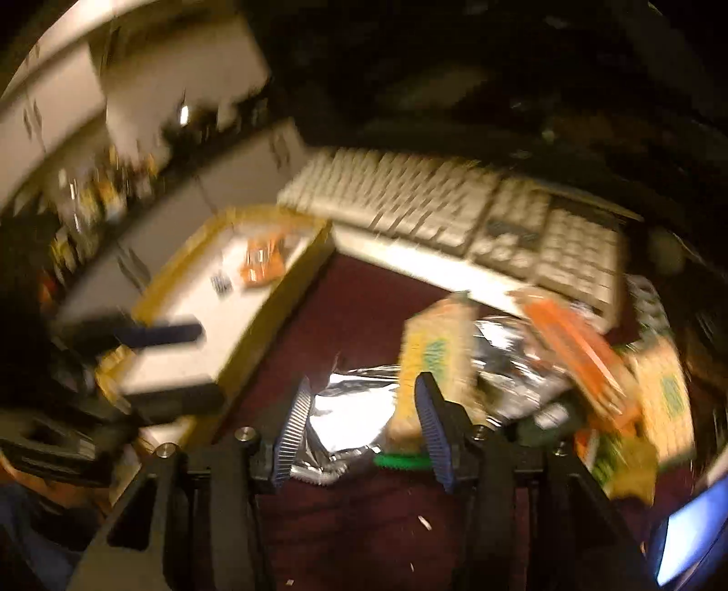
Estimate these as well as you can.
<question>I need to know which of the surface at (406,185) and the surface at (266,373) is farther from the camera.</question>
<answer>the surface at (406,185)</answer>
<question>Check the photo: how much farther is the surface at (325,257) than the surface at (240,363)?</question>
<answer>8.3cm</answer>
<question>How much farther than the surface at (542,323) is the surface at (198,303) from the camera?</question>
<answer>16.0cm</answer>
